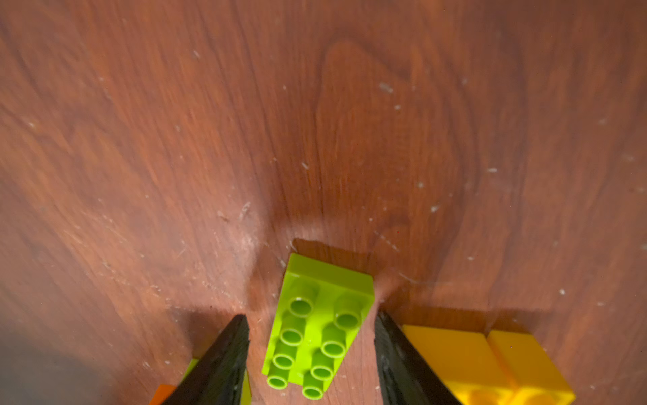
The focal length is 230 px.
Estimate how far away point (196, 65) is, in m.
0.06
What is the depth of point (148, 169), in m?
0.08
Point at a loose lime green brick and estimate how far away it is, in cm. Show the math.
Location: (321, 326)
Endpoints: (274, 317), (353, 341)
Span in pixels = sqrt((353 - 274)^2 + (341 - 317)^2) = 83 px
True span: about 3.0 cm
Depth = focal length * true span / span in pixels = 230 * 3.0 / 83 = 8.3 cm
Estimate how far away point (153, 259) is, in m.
0.10
